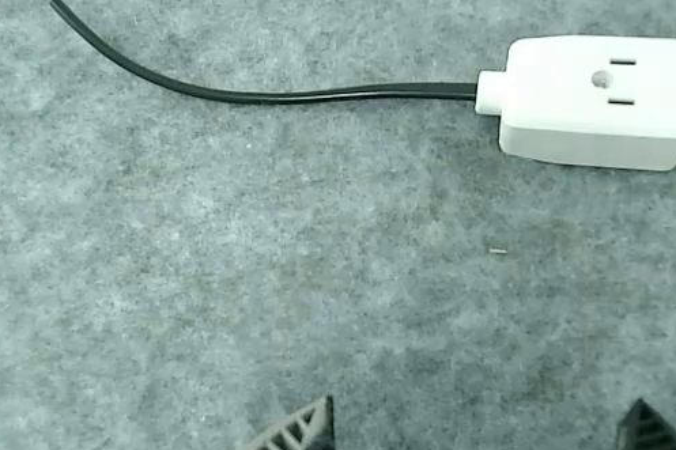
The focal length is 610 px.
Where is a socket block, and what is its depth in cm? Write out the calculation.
Position in the image: (600, 102)
Endpoints: (587, 164), (591, 35)
Size in the image = √((591 − 587)² + (164 − 35)²) = 129 px
True size ≈ 3.3 cm
Distance = focal length × true size ÷ size in the image = 610 × 3.3 ÷ 129 = 15.6 cm
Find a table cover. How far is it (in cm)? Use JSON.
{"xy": [234, 276], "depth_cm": 16.4}
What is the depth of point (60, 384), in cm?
15.6
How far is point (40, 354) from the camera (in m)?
0.158
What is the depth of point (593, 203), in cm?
16.8
